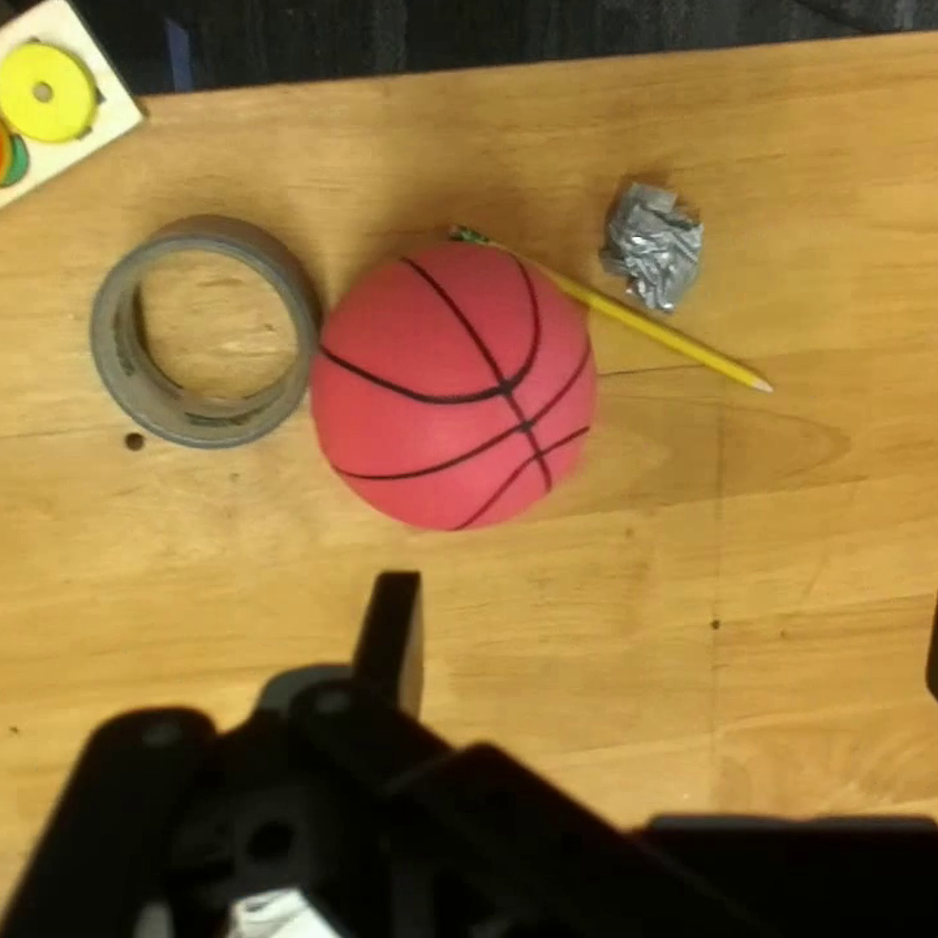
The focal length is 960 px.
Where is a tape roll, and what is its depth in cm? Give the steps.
Location: (186, 418)
Edge pixels: (118, 404), (298, 264)
Size in the image = √((298 - 118)² + (404 - 264)²) = 228 px
True size ≈ 9.6 cm
Distance from the camera = focal length × true size / size in the image = 960 × 9.6 / 228 = 40.4 cm
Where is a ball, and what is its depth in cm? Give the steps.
Location: (452, 369)
Edge pixels: (452, 242), (452, 529)
Size in the image = 529 - 242 = 287 px
True size ≈ 11.2 cm
Distance from the camera = focal length × true size / size in the image = 960 × 11.2 / 287 = 37.5 cm
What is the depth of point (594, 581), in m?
0.516
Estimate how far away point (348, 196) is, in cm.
42.4
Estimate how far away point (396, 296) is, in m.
0.358
